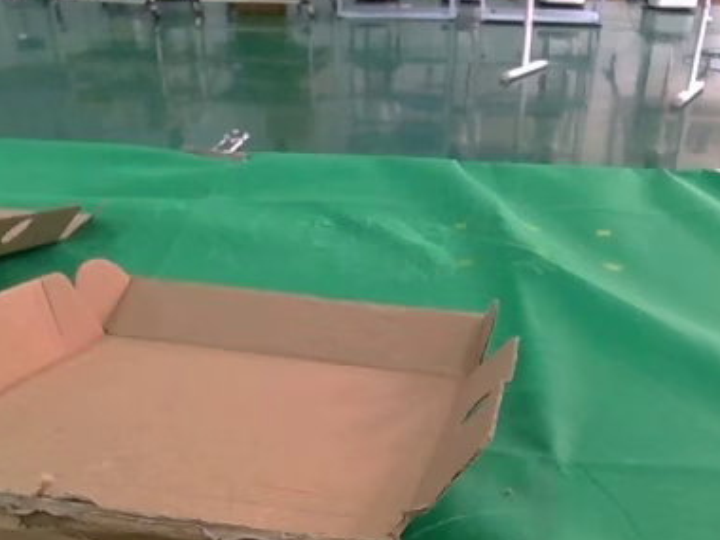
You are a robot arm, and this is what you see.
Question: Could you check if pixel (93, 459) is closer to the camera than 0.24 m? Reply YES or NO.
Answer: NO

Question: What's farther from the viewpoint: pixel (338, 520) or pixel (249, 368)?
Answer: pixel (249, 368)

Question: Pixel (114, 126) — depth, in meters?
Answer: 3.325

